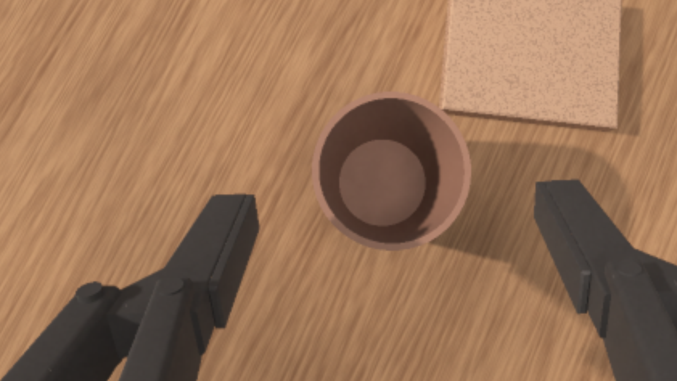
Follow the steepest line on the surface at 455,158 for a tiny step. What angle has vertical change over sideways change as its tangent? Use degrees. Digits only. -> 84
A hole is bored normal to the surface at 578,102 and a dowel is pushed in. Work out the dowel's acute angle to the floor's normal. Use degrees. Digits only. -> 0
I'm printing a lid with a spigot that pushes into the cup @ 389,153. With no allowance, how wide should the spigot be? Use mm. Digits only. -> 43
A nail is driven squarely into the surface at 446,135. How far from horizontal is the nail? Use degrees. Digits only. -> 6
